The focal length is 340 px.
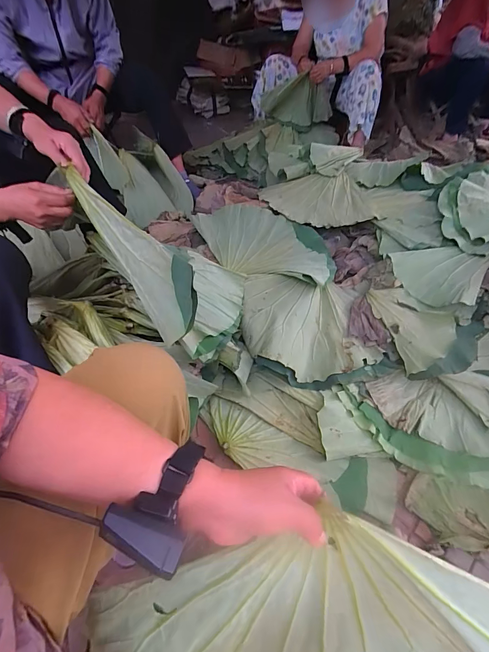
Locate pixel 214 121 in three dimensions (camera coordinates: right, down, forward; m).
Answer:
(-0.219, -1.472, 2.466)

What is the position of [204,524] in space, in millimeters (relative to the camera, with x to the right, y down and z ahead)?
(-36, 179, 308)

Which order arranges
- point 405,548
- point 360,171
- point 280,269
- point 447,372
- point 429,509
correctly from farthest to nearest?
point 360,171 → point 280,269 → point 447,372 → point 429,509 → point 405,548

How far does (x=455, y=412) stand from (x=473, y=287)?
37.4 centimetres

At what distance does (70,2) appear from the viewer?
132.4 centimetres

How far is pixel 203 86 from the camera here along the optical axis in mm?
2210

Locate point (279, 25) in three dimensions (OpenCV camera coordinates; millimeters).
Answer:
(217, -1884, 2147)

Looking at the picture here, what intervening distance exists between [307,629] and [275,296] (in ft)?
2.452

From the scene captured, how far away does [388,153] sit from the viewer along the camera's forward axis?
2106 mm

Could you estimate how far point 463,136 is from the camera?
207.7 centimetres

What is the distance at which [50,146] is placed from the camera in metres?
0.686

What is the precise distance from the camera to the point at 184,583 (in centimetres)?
36.1

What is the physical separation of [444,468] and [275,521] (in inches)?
25.46

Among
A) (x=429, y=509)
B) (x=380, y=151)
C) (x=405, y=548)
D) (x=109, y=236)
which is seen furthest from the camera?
(x=380, y=151)

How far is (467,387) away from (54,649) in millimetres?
917

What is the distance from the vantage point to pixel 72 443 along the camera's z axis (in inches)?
11.52

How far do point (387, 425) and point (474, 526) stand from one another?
24.9 centimetres

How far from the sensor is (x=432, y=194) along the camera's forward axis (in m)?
1.266

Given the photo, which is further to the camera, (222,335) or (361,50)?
(361,50)

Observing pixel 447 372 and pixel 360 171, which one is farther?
pixel 360 171

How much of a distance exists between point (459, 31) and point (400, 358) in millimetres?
2218

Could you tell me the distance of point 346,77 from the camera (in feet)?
5.874

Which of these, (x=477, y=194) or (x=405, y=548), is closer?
(x=405, y=548)
